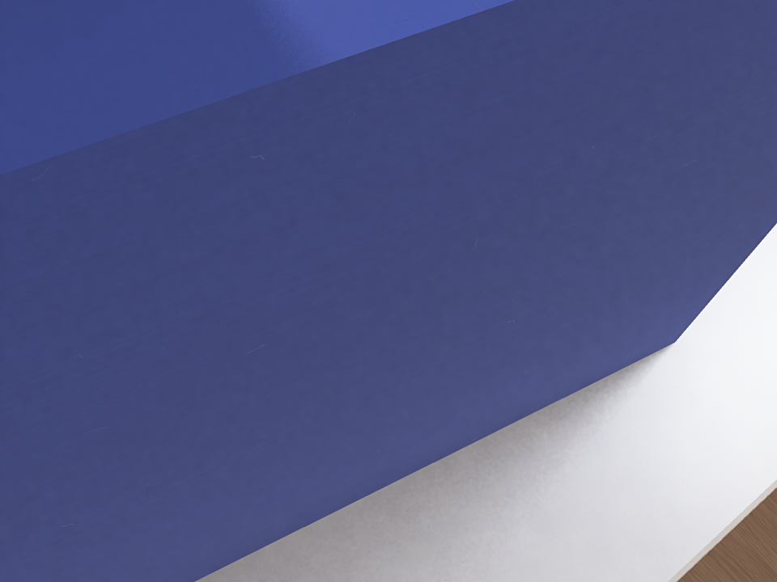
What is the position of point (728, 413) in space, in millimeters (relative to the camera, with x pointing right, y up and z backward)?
(133, -48, -850)

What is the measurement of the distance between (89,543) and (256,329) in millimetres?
104

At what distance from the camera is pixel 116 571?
0.658 m

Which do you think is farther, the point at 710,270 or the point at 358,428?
the point at 710,270

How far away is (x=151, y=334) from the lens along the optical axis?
513 millimetres

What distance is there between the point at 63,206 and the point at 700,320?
484 millimetres

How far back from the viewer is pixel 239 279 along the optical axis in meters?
0.518

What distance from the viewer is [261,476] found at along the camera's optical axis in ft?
2.190

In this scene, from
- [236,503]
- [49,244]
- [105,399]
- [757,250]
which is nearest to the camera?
[49,244]

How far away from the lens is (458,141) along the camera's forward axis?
1.738 feet

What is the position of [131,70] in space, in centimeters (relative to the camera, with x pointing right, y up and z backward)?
(-5.1, 4.3, -42.7)

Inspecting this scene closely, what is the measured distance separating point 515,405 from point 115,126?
0.391m

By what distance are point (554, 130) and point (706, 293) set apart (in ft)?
0.893

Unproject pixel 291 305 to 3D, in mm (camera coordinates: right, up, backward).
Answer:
(-25, -4, -555)

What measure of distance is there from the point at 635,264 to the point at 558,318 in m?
0.032

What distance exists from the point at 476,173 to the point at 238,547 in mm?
213

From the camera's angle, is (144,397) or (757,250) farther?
(757,250)

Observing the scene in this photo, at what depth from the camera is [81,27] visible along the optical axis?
0.428 meters

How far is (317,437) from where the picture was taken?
0.669 meters

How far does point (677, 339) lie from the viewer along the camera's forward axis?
33.81 inches

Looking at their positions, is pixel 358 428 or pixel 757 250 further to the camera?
pixel 757 250

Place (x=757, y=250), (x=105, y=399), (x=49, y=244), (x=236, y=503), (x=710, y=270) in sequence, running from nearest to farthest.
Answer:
(x=49, y=244), (x=105, y=399), (x=236, y=503), (x=710, y=270), (x=757, y=250)

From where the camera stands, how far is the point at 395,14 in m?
0.462
